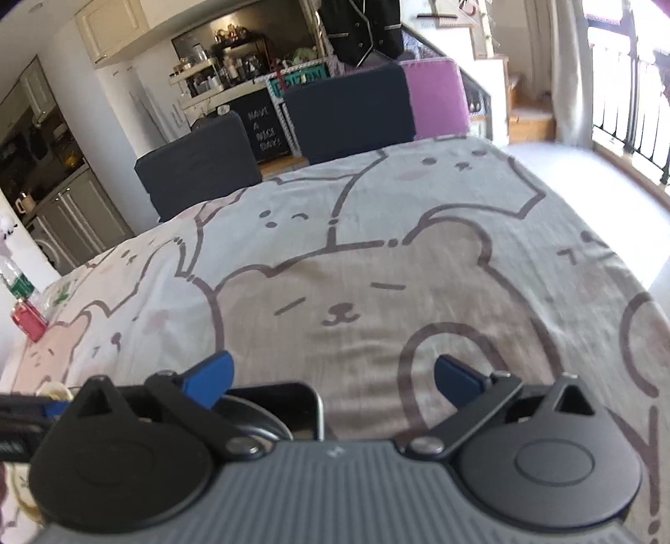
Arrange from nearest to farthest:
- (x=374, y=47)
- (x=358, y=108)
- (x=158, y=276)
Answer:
(x=158, y=276), (x=358, y=108), (x=374, y=47)

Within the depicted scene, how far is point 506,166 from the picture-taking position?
39.7cm

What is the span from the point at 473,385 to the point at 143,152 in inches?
96.16

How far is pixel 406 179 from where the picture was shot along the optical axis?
1.421 ft

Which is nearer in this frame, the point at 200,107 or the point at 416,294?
the point at 416,294

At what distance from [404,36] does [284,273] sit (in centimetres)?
184.9

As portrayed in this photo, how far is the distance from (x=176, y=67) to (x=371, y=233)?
83.78 inches

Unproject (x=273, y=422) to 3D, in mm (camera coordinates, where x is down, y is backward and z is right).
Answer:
(84, -174, -37)

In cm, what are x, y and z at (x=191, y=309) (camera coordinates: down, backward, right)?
(3.2, -36.3, -17.9)

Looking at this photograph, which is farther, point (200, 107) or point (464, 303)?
point (200, 107)

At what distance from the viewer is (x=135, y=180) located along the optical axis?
1.850 meters

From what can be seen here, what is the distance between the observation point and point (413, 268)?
311 mm

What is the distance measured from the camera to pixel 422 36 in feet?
4.547

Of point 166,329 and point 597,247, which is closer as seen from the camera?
point 597,247

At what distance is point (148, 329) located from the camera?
361 millimetres

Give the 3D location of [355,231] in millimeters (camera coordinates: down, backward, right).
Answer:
(-65, -379, 26)

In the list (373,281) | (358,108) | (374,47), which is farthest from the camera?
(374,47)

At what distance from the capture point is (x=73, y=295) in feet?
1.694

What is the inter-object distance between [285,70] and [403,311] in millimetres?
1854

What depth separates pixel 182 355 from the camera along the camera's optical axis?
1.029 feet

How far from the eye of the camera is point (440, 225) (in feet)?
1.131

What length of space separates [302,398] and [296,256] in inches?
8.45

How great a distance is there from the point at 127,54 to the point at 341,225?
2.309 m
